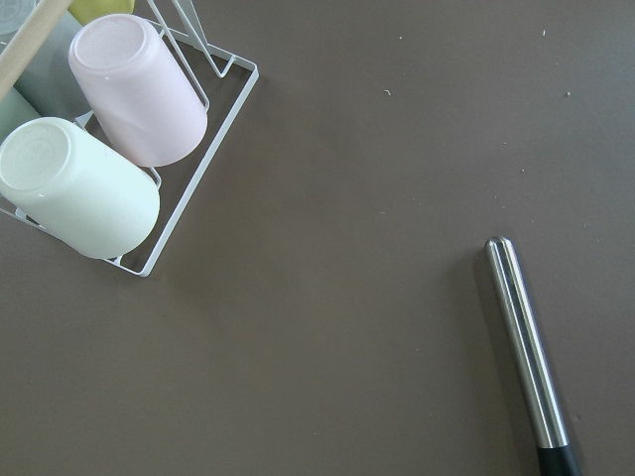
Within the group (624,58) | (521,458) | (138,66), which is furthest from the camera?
(624,58)

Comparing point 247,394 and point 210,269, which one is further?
point 210,269

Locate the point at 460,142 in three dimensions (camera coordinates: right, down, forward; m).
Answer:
(0.136, -0.094, 0.439)

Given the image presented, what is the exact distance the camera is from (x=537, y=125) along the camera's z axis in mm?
442

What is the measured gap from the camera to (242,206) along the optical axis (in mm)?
425

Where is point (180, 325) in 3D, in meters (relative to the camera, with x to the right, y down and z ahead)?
(-0.119, 0.074, 0.399)

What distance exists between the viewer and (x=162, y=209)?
424mm

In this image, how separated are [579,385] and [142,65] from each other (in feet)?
1.342

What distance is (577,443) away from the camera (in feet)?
1.221

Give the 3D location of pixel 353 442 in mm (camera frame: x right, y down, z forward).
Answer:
(29, 164, 375)

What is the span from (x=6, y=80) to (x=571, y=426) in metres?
0.462

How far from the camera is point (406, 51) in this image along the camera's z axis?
46.4 cm

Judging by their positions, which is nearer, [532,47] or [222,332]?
[222,332]

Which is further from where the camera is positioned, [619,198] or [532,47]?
[532,47]

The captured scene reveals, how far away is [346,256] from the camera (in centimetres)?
41.3

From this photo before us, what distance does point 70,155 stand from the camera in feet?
0.860

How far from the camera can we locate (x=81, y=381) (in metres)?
0.388

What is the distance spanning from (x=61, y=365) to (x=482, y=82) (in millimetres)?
466

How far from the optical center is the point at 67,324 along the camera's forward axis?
1.312ft

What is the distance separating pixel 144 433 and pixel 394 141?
1.109 ft

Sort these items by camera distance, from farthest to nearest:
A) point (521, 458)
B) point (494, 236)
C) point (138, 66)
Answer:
point (494, 236) → point (521, 458) → point (138, 66)

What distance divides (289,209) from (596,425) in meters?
0.316

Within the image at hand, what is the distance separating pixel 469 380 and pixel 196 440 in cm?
23.0
